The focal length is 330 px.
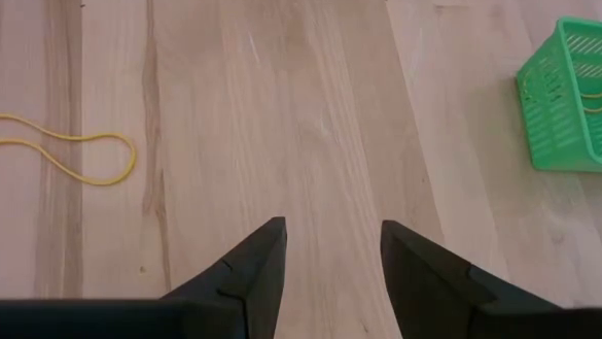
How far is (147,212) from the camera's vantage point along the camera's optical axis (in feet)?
0.679

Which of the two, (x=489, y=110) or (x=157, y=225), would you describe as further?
(x=489, y=110)

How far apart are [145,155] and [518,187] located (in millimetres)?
280

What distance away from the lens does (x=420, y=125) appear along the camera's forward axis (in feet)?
0.859

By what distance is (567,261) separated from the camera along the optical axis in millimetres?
254

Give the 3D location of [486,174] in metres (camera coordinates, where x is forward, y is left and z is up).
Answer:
(0.261, -0.147, -0.004)

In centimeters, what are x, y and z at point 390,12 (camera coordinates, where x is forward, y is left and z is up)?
(28.7, -7.7, 13.5)

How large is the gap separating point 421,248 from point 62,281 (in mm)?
201

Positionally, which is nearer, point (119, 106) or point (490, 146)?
point (119, 106)

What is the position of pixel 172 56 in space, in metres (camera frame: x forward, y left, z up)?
(0.238, 0.091, 0.080)

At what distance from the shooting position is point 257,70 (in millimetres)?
248

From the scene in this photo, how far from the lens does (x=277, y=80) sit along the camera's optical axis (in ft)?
0.816

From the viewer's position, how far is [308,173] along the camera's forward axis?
234mm

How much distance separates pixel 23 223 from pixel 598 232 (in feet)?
1.352

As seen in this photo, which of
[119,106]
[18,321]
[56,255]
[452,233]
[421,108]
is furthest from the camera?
[421,108]

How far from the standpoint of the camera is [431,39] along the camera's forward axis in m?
0.287

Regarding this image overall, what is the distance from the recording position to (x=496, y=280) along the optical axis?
6.7 cm

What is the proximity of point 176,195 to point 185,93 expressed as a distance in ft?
0.236

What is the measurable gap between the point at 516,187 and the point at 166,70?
11.07 inches

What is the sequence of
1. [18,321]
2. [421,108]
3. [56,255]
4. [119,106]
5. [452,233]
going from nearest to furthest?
1. [18,321]
2. [56,255]
3. [119,106]
4. [452,233]
5. [421,108]

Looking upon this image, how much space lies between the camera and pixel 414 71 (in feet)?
0.901

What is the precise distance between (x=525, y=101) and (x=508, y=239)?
0.119m

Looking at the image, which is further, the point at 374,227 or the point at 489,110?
the point at 489,110
